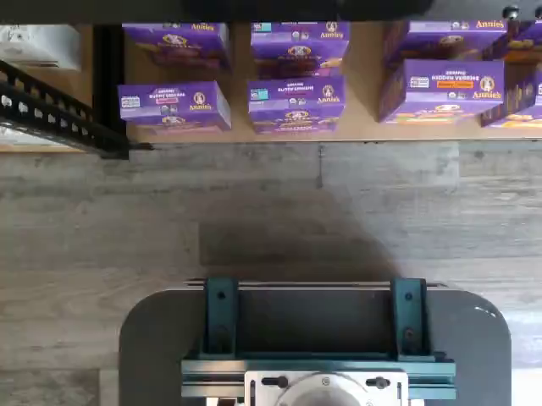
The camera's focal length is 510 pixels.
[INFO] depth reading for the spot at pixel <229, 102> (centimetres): 93.2
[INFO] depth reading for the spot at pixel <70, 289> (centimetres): 102.0
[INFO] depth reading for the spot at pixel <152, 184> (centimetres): 101.3
